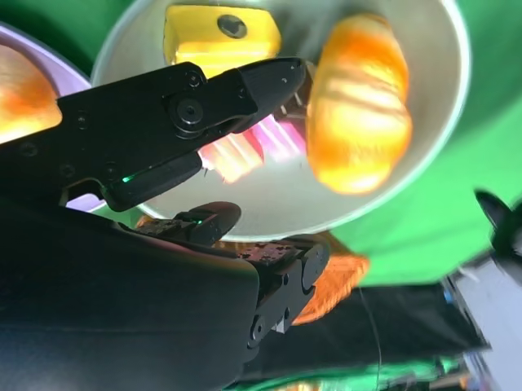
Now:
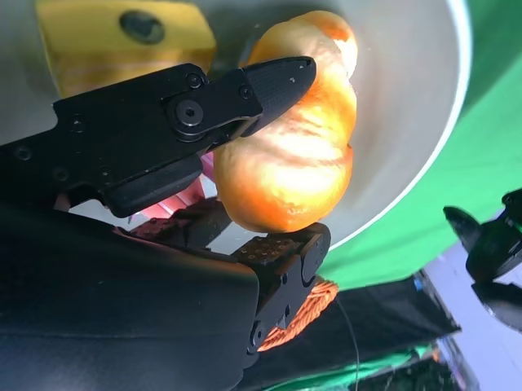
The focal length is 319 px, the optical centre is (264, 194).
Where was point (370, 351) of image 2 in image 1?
[394, 354]
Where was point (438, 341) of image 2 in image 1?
[465, 355]
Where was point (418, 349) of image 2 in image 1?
[443, 361]
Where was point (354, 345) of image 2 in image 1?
[377, 346]
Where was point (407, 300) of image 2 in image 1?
[435, 310]
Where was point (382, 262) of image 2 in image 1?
[412, 258]
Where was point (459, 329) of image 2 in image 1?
[488, 346]
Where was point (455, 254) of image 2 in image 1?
[492, 277]
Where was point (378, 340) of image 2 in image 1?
[402, 345]
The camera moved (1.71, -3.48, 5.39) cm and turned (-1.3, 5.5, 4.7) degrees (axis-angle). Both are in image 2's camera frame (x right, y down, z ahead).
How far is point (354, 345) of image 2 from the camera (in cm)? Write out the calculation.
In image 1: (377, 346)
Lens distortion: small
Without the rotation = (377, 346) rotated by (1.3, -5.5, -4.7) degrees = (354, 325)
Parallax in y = 325 - 345 = -20 px
Pixels from centre = 325 - 194 = 131 px
Depth = (focal length * move down - pixels from centre * move ahead) / parallax = (319 * (-3.48) - 131 * 5.39) / (-20) = (-1110.12 - 706.09) / (-20) = -1816.21 / (-20) = 90.8 cm
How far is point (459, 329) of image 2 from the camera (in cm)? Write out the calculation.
In image 1: (488, 346)
Lens distortion: small
Without the rotation = (488, 346) rotated by (1.3, -5.5, -4.7) degrees = (454, 312)
Parallax in y = 312 - 329 = -17 px
Pixels from centre = 312 - 194 = 118 px
Depth = (focal length * move down - pixels from centre * move ahead) / parallax = (319 * (-3.48) - 118 * 5.39) / (-17) = (-1110.12 - 636.02) / (-17) = -1746.14 / (-17) = 102.7 cm
